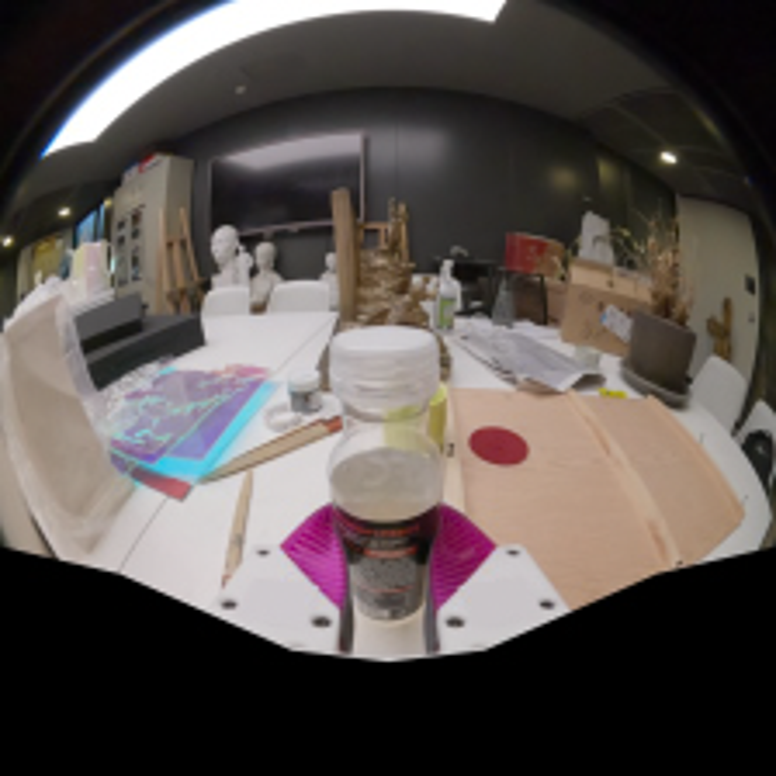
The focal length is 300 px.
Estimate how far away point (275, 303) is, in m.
1.53
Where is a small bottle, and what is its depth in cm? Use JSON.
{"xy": [386, 465], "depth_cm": 9.5}
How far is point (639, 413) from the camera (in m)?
0.49
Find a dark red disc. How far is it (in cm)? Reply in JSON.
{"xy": [493, 445], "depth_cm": 41.7}
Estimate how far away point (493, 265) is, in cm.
192.8
